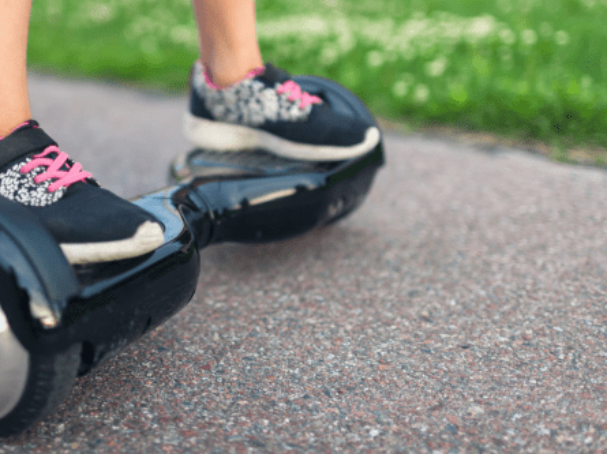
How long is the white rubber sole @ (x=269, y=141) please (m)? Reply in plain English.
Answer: The longest visible dimension of the white rubber sole @ (x=269, y=141) is 0.247m.
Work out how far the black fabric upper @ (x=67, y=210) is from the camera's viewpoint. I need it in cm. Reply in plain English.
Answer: In this image, the depth of the black fabric upper @ (x=67, y=210) is roughly 101.0cm.
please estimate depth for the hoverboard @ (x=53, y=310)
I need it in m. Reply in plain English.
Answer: Seen from the camera, the hoverboard @ (x=53, y=310) lies at a depth of 0.938m.
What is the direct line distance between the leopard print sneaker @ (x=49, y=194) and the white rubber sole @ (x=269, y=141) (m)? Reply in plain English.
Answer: The distance separating the leopard print sneaker @ (x=49, y=194) and the white rubber sole @ (x=269, y=141) is roughly 0.432m.
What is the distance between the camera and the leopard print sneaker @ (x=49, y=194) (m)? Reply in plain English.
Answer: The distance from the camera to the leopard print sneaker @ (x=49, y=194) is 1.029m.
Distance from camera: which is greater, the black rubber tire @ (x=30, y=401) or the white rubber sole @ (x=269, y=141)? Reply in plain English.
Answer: Seen from the camera, of the black rubber tire @ (x=30, y=401) and the white rubber sole @ (x=269, y=141) the further one is the white rubber sole.
